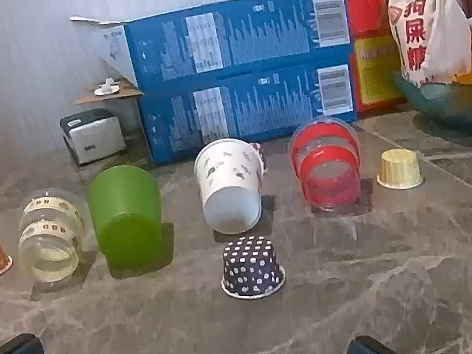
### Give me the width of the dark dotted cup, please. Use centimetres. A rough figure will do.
4 cm

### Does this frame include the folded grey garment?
no

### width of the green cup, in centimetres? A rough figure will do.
6 cm

